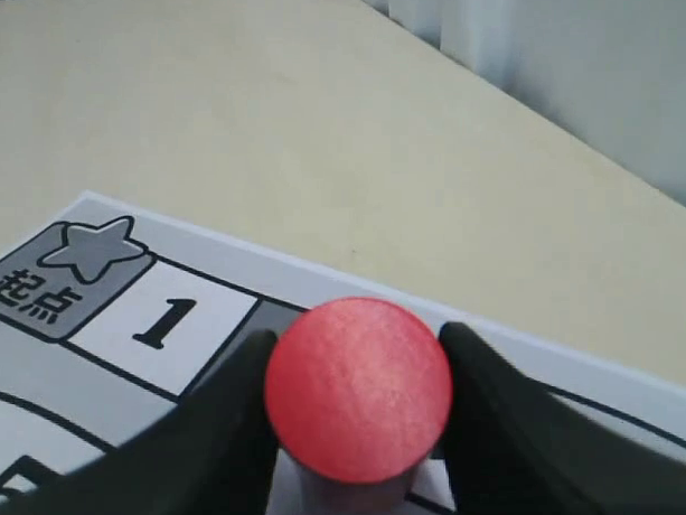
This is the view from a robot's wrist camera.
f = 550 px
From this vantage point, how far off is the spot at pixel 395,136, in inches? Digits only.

11.7

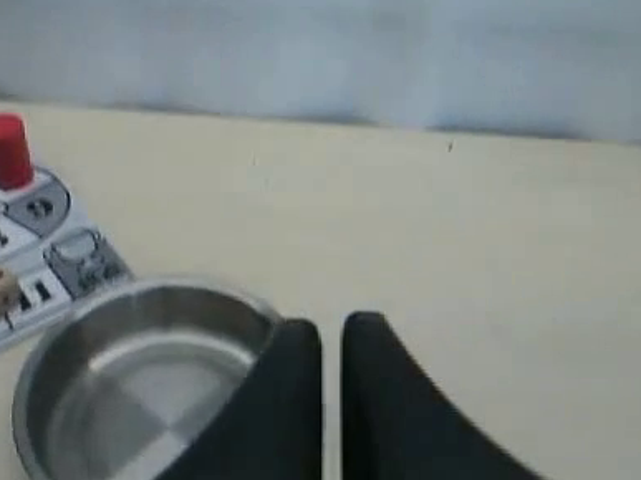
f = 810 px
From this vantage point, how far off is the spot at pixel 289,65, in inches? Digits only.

29.0

